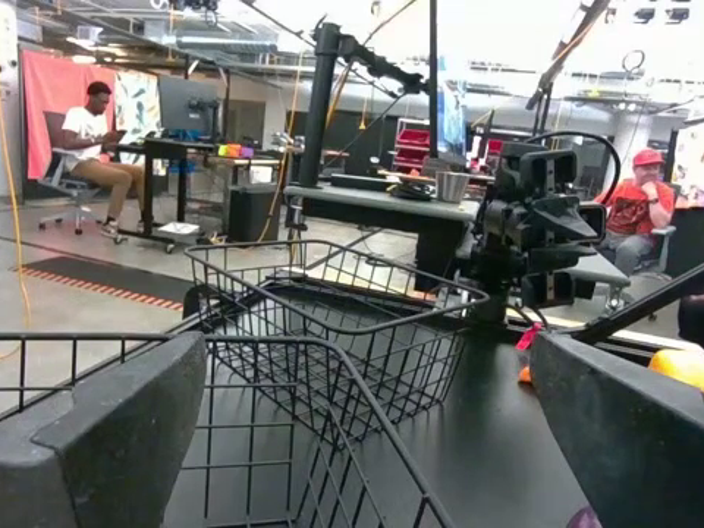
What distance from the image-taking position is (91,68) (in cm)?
487.3

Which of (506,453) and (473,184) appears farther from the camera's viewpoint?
(473,184)

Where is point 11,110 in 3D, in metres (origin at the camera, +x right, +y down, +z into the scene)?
(-3.634, -1.635, 4.856)

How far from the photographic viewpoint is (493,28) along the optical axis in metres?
4.600

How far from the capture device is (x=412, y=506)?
0.354 meters

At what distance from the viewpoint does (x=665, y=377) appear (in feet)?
0.272

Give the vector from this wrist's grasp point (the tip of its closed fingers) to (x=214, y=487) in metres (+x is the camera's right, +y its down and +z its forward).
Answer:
(-0.107, 0.147, 0.238)

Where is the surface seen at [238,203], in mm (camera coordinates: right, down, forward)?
(-1029, -548, 4255)

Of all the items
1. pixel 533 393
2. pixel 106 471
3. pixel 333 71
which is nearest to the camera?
pixel 106 471

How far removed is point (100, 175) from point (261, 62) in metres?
2.152

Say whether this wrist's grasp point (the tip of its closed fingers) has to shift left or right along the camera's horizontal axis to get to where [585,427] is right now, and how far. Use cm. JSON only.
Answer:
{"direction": "right", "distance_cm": 3.8}

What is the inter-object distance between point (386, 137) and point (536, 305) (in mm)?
4185

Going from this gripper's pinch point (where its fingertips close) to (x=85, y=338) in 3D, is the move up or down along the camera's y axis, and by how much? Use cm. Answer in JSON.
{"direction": "down", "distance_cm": 2.6}

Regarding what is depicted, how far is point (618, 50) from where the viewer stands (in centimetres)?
466.3

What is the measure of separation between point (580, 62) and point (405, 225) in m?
4.550

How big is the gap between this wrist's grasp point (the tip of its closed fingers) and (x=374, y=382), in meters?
0.441

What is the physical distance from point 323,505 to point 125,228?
4.911 m

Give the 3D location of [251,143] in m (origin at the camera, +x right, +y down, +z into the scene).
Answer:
(-1.034, -1.241, 4.843)

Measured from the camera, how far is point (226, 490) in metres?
0.346

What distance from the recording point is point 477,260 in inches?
28.90

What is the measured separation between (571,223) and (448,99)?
2.727 ft

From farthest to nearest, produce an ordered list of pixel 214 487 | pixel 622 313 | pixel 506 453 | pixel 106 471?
pixel 622 313 → pixel 506 453 → pixel 214 487 → pixel 106 471

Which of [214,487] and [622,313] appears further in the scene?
[622,313]

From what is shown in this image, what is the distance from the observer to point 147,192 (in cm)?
437.5

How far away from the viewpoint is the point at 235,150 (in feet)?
14.399

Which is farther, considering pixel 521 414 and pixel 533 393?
pixel 533 393

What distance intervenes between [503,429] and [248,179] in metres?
4.420
